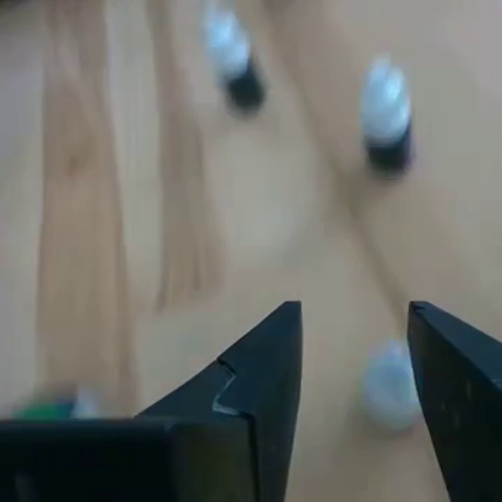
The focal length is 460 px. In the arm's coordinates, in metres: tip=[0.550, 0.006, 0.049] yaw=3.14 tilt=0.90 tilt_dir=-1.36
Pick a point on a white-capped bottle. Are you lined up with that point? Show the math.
White-capped bottle: at (386, 386)
Going straight down, the gripper lands at: (391, 376)
Offset right in the picture ≈ -0.002 m
Offset up in the picture ≈ -0.003 m
Picture right, in the arm's axes = (cos(yaw), sin(yaw)) = (cos(3.14), sin(3.14)) = (-1.000, 0.002)
Picture up, in the arm's axes = (-sin(yaw), cos(yaw)) = (-0.002, -1.000)
Move = offset right · picture right + offset up · picture up = -0.002 · (-1.000, 0.002) + (-0.003) · (-0.002, -1.000) = (0.002, 0.003) m
Goal = tip + move = (0.550, 0.006) + (0.002, 0.003) = (0.552, 0.009) m
Distance to move = √(0.002² + 0.003²) = 0.004 m
Lined up (within 0.02 m)? 0.004 < 0.02, so yes
